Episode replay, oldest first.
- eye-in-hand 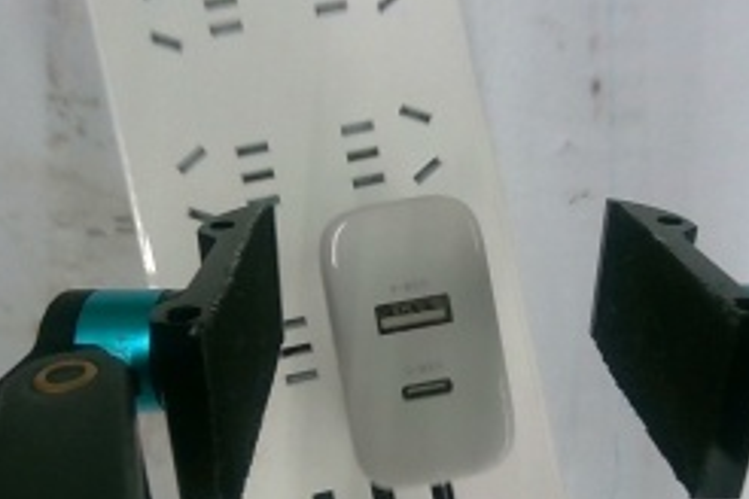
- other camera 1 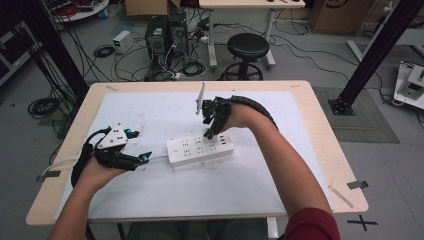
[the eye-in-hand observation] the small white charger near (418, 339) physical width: 3.8 cm.
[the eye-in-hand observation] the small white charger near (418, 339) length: 6.7 cm.
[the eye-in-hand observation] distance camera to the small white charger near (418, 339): 15.7 cm.
